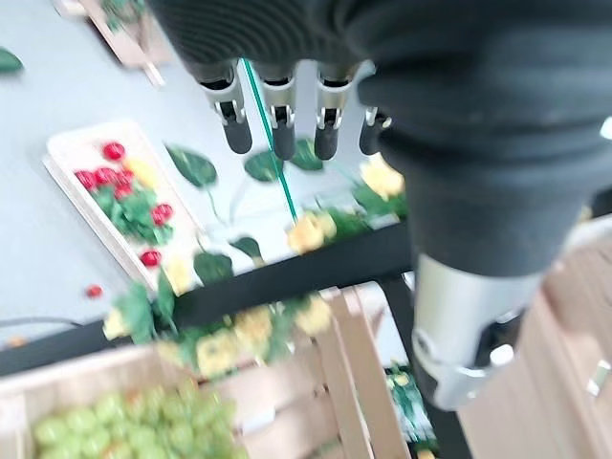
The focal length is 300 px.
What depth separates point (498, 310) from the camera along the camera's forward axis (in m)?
0.065

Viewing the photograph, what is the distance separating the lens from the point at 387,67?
0.179 feet

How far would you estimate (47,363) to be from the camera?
0.235 m

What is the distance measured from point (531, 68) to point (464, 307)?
46mm

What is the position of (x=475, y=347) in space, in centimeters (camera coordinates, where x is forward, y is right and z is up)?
(7.3, 4.0, -2.5)

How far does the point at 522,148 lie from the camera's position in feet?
0.155

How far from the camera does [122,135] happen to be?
91.8 cm

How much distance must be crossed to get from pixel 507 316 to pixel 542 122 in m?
0.041

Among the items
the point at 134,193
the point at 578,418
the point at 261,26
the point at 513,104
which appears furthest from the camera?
the point at 134,193

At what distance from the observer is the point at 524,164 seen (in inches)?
1.90

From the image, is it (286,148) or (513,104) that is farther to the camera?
(286,148)

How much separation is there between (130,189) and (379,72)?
0.994 meters

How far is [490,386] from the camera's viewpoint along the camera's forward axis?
0.521ft

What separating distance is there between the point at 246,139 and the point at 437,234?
15.2 cm

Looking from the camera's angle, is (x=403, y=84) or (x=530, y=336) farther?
(x=530, y=336)

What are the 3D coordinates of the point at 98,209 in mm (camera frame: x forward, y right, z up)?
(798, -568, 98)

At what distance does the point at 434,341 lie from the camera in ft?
0.254

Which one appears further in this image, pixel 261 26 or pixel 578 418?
pixel 578 418

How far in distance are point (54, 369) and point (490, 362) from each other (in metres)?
0.299

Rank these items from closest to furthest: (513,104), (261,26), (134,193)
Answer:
1. (513,104)
2. (261,26)
3. (134,193)

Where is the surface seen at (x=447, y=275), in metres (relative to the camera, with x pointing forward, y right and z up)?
(0.065, 0.029, -0.006)

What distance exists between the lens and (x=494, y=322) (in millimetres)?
68

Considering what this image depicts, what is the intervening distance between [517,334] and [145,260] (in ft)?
3.032
